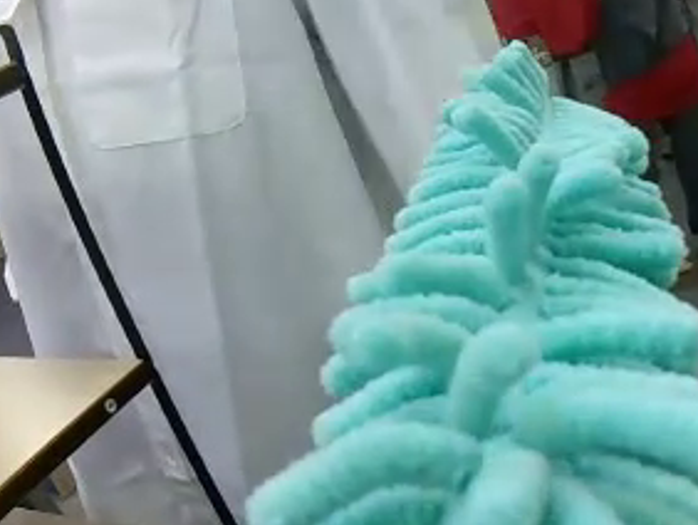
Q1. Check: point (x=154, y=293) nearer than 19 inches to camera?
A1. no

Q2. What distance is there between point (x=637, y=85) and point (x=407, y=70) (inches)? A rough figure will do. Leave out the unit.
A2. 70

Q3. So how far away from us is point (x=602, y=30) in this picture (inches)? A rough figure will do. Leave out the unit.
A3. 82

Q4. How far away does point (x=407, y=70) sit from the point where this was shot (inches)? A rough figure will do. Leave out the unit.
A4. 21

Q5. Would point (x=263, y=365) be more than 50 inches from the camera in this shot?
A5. no

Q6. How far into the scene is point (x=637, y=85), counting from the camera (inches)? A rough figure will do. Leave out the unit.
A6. 84

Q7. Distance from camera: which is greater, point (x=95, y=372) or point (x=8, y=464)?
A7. point (x=95, y=372)

